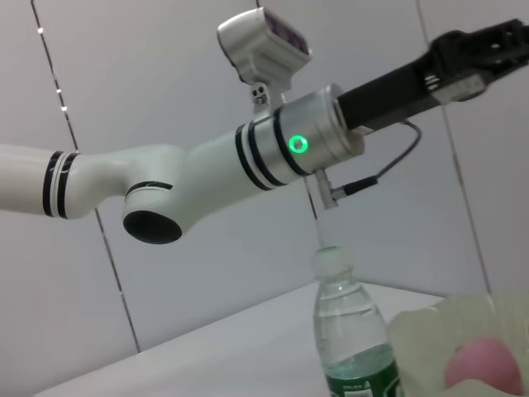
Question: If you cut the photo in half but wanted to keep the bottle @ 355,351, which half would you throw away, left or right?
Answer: left

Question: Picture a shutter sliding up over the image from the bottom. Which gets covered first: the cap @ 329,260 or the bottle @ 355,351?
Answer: the bottle

